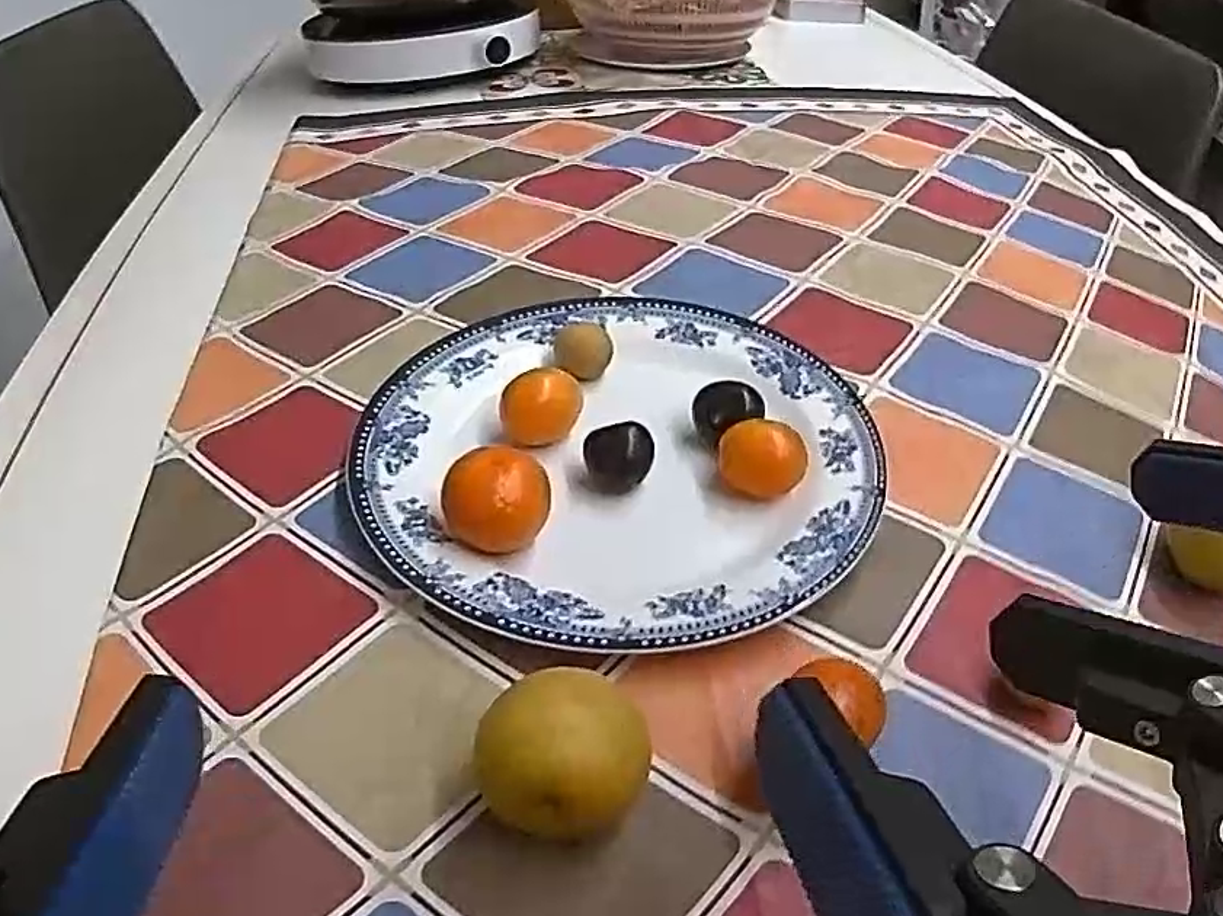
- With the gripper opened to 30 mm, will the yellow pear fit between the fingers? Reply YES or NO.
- NO
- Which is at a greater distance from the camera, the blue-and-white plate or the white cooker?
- the white cooker
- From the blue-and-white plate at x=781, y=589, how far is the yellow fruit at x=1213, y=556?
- approximately 183 mm
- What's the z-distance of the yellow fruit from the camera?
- approximately 258 mm
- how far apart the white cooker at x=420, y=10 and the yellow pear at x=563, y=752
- approximately 775 mm
